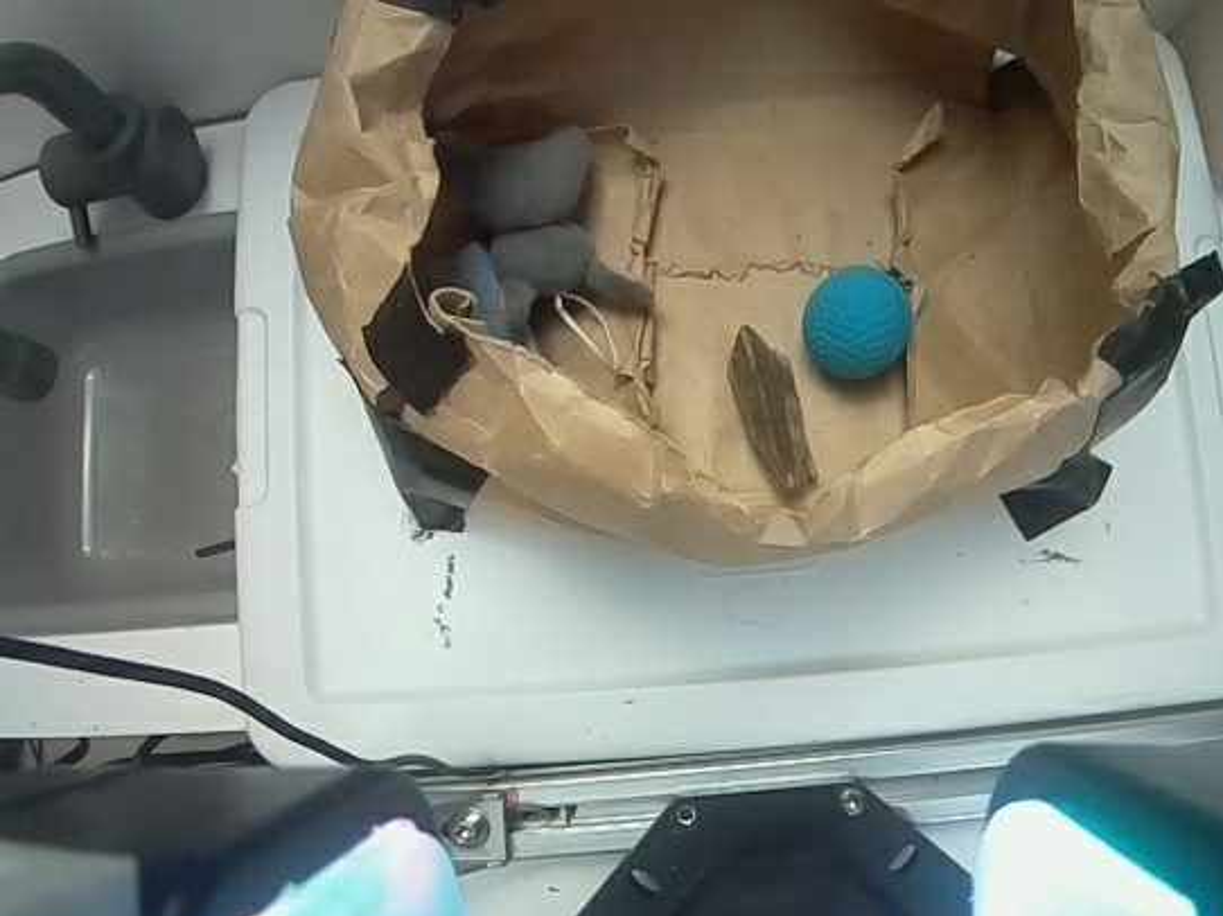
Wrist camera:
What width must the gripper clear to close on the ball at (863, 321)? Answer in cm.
4.0 cm
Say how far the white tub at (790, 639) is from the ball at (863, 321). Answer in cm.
12.0 cm
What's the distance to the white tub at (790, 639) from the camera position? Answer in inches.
11.3 in
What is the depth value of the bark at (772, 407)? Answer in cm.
28.0 cm
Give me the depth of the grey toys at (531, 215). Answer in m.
0.267 m
